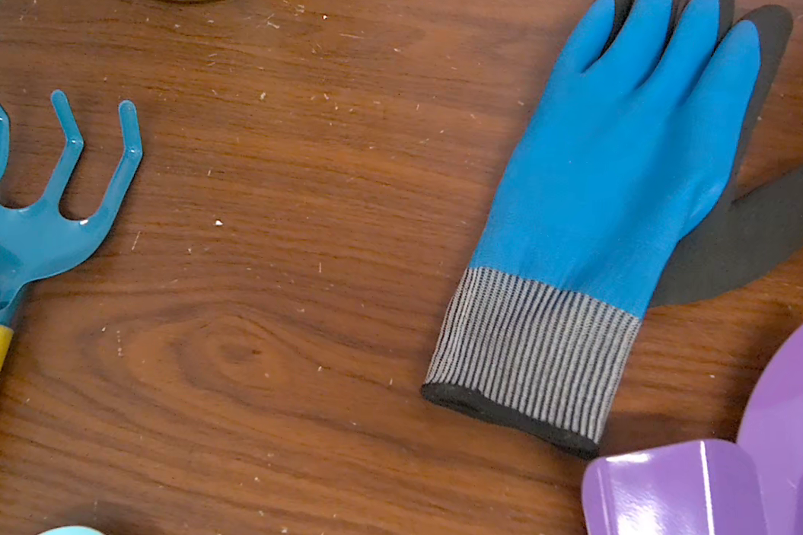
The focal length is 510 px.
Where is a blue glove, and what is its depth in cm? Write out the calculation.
Pixel: (618, 175)
Edge pixels: (513, 153), (686, 235)
Apparent size = √((686 - 513)² + (235 - 153)²) = 191 px
True size ≈ 8.4 cm
Depth = focal length × true size / apparent size = 510 × 8.4 / 191 = 22.4 cm
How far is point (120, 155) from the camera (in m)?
0.27
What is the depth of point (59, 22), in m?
0.30
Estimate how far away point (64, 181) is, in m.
0.26
